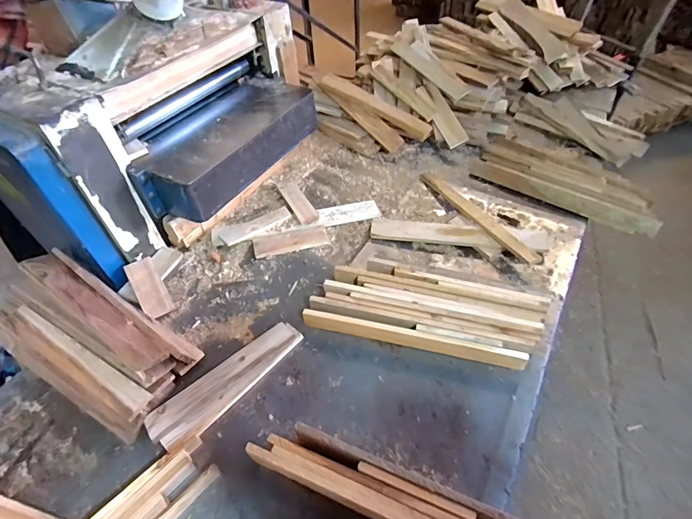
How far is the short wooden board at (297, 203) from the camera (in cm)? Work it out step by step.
Opposite edges: (282, 181), (311, 224)
Real size ≈ 16.1 cm
Size in the image = √((311 - 282)² + (224 - 181)²) = 52 px
Focal length ≈ 390 px
Distance = focal length · real size / size in the image = 390 · 16.1 / 52 = 120.8 cm
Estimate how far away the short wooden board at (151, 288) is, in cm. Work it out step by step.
Opposite edges: (135, 261), (162, 315)
Real size ≈ 15.6 cm
Size in the image = √((162 - 135)² + (315 - 261)²) = 60 px
Distance = focal length · real size / size in the image = 390 · 15.6 / 60 = 101.4 cm
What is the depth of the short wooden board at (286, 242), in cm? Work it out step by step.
Opposite edges: (253, 249), (327, 233)
Real size ≈ 21.3 cm
Size in the image = √((327 - 253)² + (249 - 233)²) = 76 px
Distance = focal length · real size / size in the image = 390 · 21.3 / 76 = 109.3 cm
